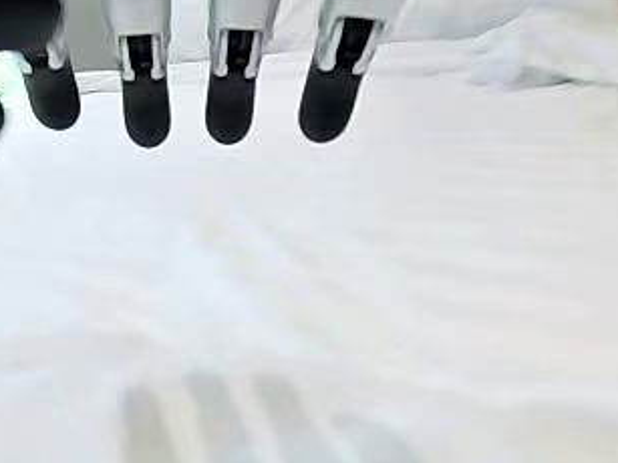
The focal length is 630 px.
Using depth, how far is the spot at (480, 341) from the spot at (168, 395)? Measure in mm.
122

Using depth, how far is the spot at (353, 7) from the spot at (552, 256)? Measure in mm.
224

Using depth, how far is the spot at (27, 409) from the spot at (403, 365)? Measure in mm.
140

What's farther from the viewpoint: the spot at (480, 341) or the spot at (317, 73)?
spot at (480, 341)

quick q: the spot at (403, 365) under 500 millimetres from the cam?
Yes.

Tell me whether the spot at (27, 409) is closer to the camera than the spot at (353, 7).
No.

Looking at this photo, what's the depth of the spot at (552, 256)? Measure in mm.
337

